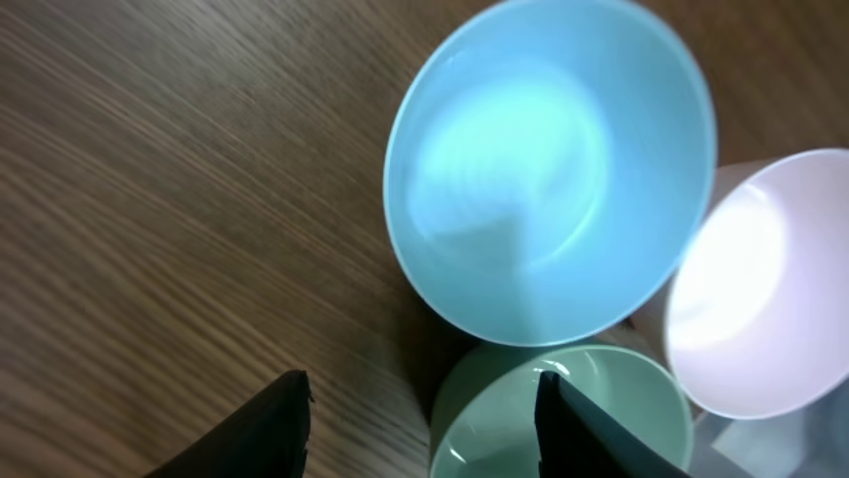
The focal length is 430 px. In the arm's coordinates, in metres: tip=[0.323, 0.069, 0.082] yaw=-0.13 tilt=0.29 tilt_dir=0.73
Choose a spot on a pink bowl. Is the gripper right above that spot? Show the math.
Pink bowl: at (762, 299)
Going straight down, the gripper lands at: (381, 264)
Error right in the picture ≈ 0.200 m
Error up in the picture ≈ -0.026 m
Picture right, in the arm's axes = (cos(yaw), sin(yaw)) = (cos(-0.13), sin(-0.13)) = (0.992, -0.130)
Picture up, in the arm's axes = (-sin(yaw), cos(yaw)) = (0.130, 0.992)
Move = error right × picture right + error up × picture up = 0.200 × (0.992, -0.130) + (-0.026) × (0.130, 0.992) = (0.195, -0.052) m
Target = tip + move = (0.323, 0.069) + (0.195, -0.052) = (0.518, 0.017) m
Distance to move = √(0.195² + (-0.052)²) = 0.202 m
Lined up (within 0.02 m)? 0.202 ≥ 0.02, so no
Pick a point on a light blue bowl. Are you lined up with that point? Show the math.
Light blue bowl: at (551, 167)
Going straight down, the gripper lands at: (381, 264)
Error right in the picture ≈ 0.076 m
Error up in the picture ≈ 0.042 m
Picture right, in the arm's axes = (cos(yaw), sin(yaw)) = (cos(-0.13), sin(-0.13)) = (0.992, -0.130)
Picture up, in the arm's axes = (-sin(yaw), cos(yaw)) = (0.130, 0.992)
Move = error right × picture right + error up × picture up = 0.076 × (0.992, -0.130) + 0.042 × (0.130, 0.992) = (0.081, 0.032) m
Target = tip + move = (0.323, 0.069) + (0.081, 0.032) = (0.404, 0.101) m
Distance to move = √(0.081² + 0.032²) = 0.087 m
Lined up (within 0.02 m)? 0.087 ≥ 0.02, so no
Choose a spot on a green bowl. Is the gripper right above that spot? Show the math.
Green bowl: at (628, 388)
Going straight down, the gripper lands at: (381, 264)
Error right in the picture ≈ 0.116 m
Error up in the picture ≈ -0.060 m
Picture right, in the arm's axes = (cos(yaw), sin(yaw)) = (cos(-0.13), sin(-0.13)) = (0.992, -0.130)
Picture up, in the arm's axes = (-sin(yaw), cos(yaw)) = (0.130, 0.992)
Move = error right × picture right + error up × picture up = 0.116 × (0.992, -0.130) + (-0.060) × (0.130, 0.992) = (0.107, -0.075) m
Target = tip + move = (0.323, 0.069) + (0.107, -0.075) = (0.430, -0.006) m
Distance to move = √(0.107² + (-0.075)²) = 0.131 m
Lined up (within 0.02 m)? 0.131 ≥ 0.02, so no
